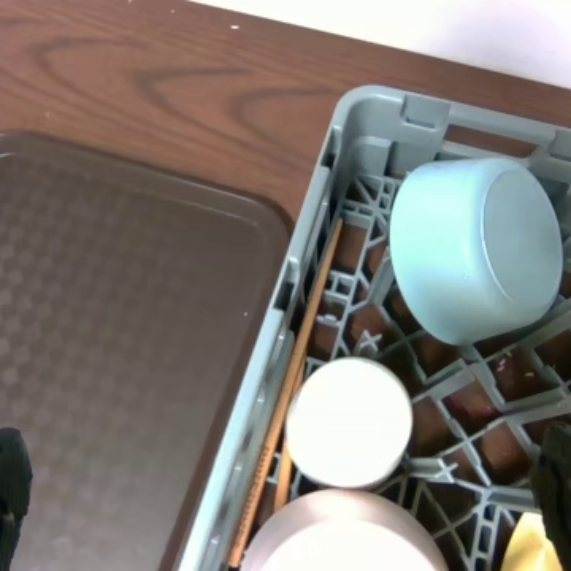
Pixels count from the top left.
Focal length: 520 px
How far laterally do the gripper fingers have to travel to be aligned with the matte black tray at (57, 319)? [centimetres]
left 16.5
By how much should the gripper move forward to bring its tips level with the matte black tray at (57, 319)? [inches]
10.6
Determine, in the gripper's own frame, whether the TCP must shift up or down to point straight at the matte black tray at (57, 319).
down
